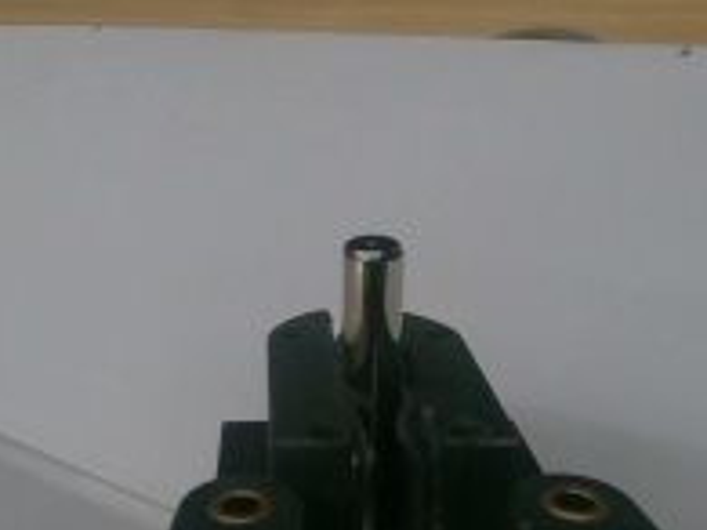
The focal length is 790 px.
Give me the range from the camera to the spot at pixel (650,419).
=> 133 mm
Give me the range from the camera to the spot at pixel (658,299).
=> 151 mm
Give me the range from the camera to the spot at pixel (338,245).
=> 179 mm
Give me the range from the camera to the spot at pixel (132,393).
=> 159 mm
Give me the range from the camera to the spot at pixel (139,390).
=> 159 mm
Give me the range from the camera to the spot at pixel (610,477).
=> 126 mm
